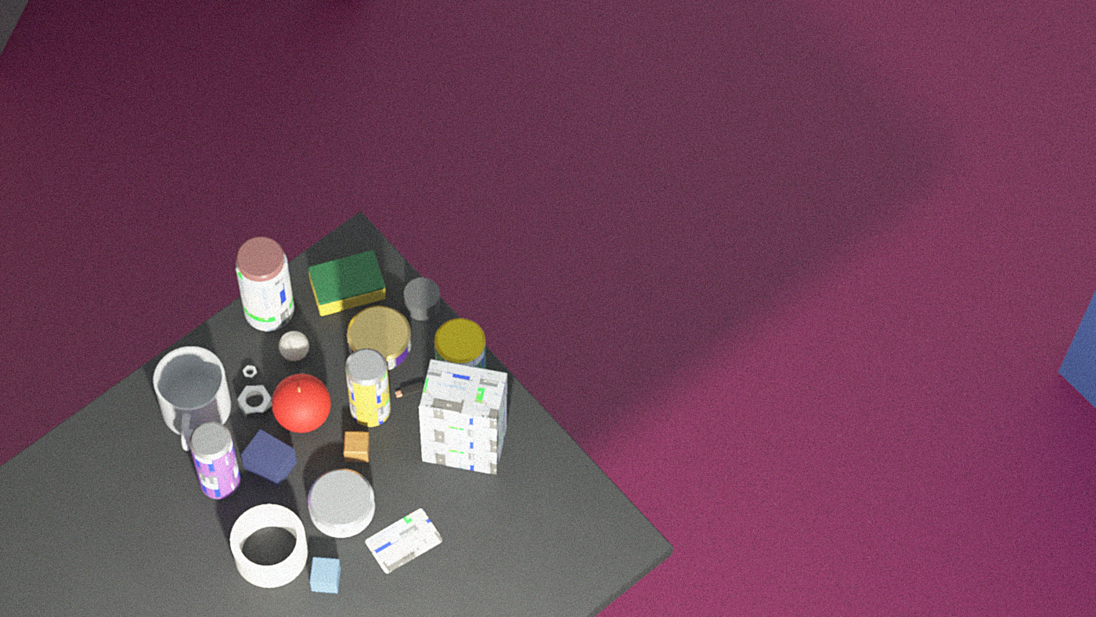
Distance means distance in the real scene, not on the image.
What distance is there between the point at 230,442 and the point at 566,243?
4.598ft

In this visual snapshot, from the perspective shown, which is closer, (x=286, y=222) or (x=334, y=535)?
(x=334, y=535)

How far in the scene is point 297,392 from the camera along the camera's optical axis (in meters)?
3.247

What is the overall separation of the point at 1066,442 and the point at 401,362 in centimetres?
145.0

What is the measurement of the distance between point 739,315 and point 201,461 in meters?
1.476

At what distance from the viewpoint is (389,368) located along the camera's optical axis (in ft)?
10.945

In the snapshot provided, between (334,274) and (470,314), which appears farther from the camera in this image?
(470,314)

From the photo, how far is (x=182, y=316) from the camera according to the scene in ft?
14.326

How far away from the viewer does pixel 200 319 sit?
4.364m

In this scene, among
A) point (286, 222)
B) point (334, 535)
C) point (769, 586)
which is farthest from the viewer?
point (286, 222)

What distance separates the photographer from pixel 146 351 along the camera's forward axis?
433.4 centimetres

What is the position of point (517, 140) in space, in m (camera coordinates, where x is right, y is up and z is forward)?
(-0.055, 0.307, 4.547)

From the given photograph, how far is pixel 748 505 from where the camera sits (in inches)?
166.19

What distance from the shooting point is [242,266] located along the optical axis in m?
3.239

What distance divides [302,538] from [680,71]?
1.715 m

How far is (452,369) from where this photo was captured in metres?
3.159

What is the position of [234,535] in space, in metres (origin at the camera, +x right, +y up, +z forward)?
(-0.400, -0.289, 3.177)
